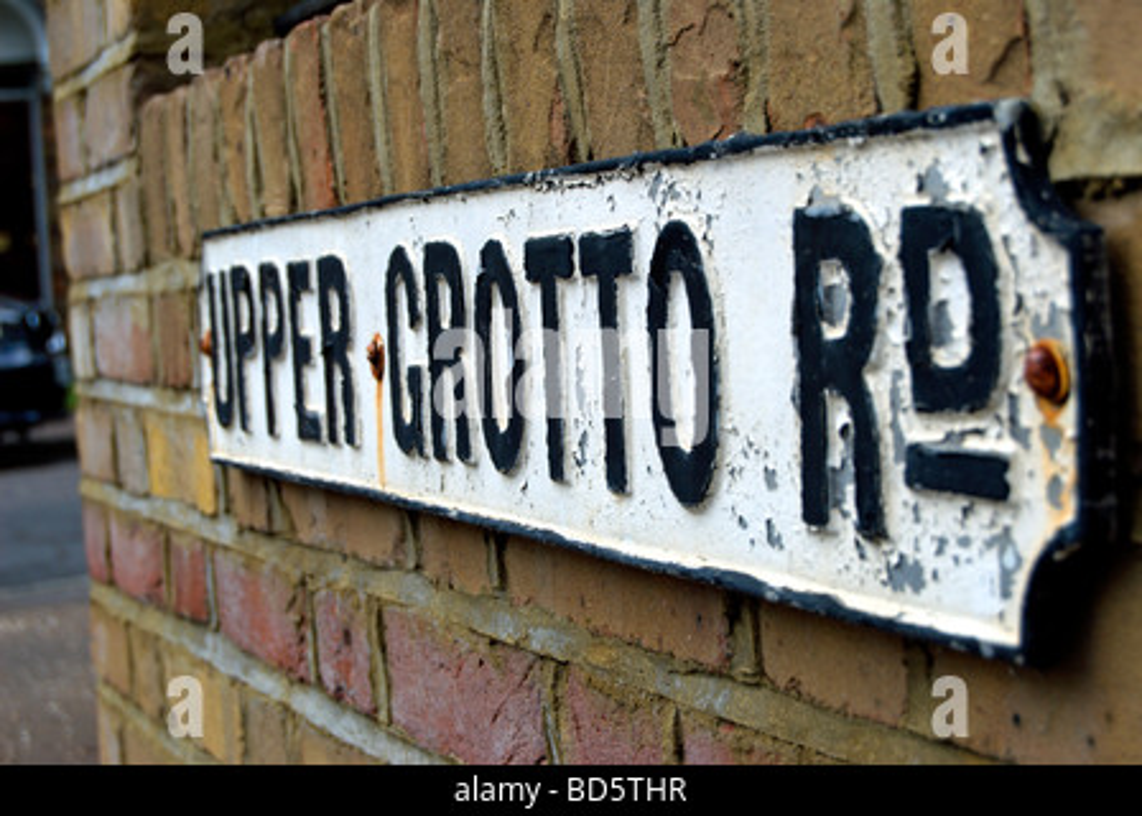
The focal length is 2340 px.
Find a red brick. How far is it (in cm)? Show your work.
Location: (620, 600)
Edges: (505, 562), (727, 636)
Size in pixels = sqrt((727 - 505)^2 + (636 - 562)^2) = 234 px
True size ≈ 12.3 cm
Depth = focal length * true size / size in pixels = 2340 * 12.3 / 234 = 123.0 cm
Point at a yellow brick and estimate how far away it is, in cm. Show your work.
Location: (182, 462)
Edges: (159, 414), (207, 513)
Size in pixels = sqrt((207 - 159)^2 + (513 - 414)^2) = 110 px
True size ≈ 9.1 cm
Depth = focal length * true size / size in pixels = 2340 * 9.1 / 110 = 193.6 cm
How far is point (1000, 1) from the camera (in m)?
0.968
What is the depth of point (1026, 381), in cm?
93.1
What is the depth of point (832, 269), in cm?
102.3
